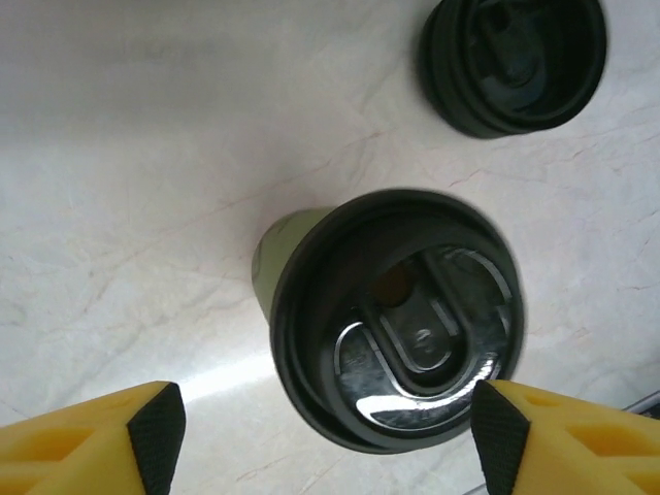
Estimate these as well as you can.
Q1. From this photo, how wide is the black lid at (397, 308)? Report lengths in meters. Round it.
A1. 0.08 meters.

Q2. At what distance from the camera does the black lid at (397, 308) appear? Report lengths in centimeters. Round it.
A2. 12 centimeters.

